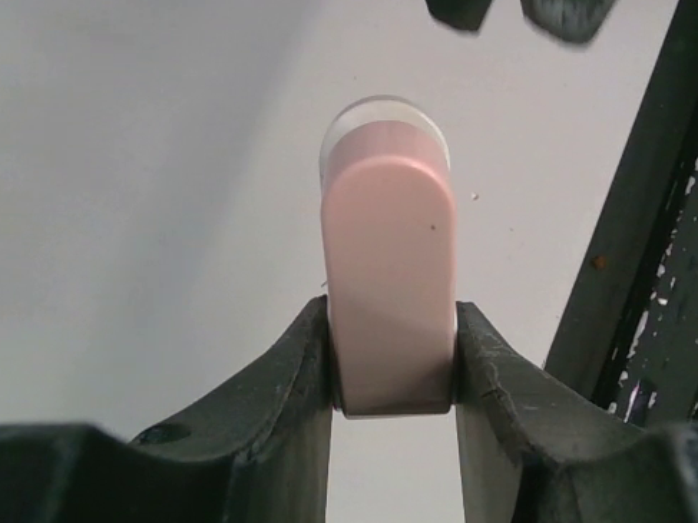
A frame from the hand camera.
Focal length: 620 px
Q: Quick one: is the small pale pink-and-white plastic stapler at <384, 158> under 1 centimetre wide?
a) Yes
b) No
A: b
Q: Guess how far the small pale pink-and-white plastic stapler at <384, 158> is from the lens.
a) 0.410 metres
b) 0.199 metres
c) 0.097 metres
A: c
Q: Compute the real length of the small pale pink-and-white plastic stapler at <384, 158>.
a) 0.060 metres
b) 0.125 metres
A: a
